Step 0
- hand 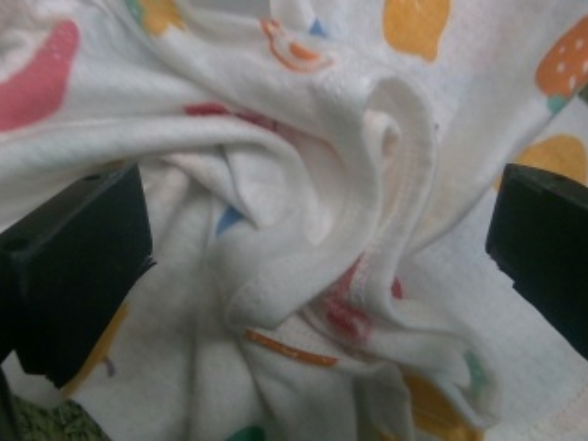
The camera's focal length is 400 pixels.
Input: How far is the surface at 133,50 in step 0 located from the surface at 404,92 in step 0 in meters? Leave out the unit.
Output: 0.07
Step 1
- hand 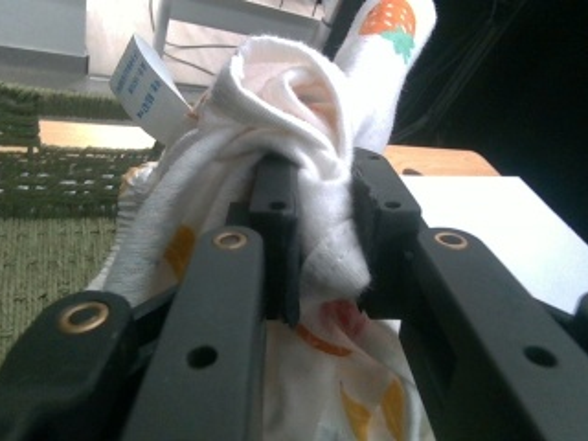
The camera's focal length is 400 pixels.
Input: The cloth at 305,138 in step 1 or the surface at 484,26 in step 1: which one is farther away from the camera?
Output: surface at 484,26 in step 1
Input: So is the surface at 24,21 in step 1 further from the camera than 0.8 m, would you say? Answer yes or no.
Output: Yes.
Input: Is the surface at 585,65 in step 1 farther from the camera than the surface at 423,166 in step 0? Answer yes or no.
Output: Yes.
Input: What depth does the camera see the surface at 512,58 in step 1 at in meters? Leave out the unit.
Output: 1.34
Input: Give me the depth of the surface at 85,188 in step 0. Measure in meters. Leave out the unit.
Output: 0.08
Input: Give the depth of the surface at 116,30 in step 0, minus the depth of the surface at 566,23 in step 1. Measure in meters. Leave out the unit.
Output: -1.07
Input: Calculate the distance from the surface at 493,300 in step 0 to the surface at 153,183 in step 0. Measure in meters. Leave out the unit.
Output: 0.11
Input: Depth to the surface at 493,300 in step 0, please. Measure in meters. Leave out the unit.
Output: 0.12
